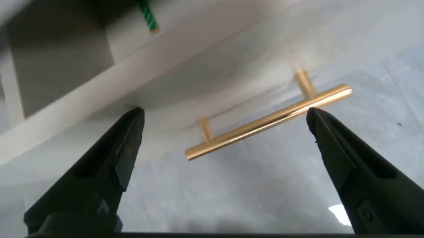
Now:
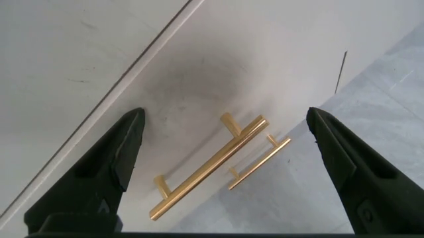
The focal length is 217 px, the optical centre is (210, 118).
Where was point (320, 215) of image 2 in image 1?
[286, 155]
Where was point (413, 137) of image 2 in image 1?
[388, 107]
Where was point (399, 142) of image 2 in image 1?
[375, 109]
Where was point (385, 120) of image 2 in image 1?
[371, 87]
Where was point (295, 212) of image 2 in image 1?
[264, 149]
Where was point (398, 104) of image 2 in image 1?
[389, 75]
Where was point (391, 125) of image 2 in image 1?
[375, 93]
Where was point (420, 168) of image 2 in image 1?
[381, 134]
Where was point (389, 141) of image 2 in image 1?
[367, 106]
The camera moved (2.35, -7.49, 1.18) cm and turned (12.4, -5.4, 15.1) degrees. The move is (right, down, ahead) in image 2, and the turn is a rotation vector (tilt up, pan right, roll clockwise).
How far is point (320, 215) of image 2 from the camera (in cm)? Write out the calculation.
In image 1: (286, 155)
Lens distortion: small
With the camera's turn undone = (286, 155) rotated by (-12.4, 5.4, -15.1) degrees = (329, 181)
Shift in y = 181 - 215 = -34 px
Pixels from centre = 181 - 118 = 63 px
Depth = (focal length * move down - pixels from centre * move ahead) / shift = (217 * (-7.49) - 63 * 1.18) / (-34) = (-1625.33 - 74.34) / (-34) = -1699.67 / (-34) = 50.0 cm
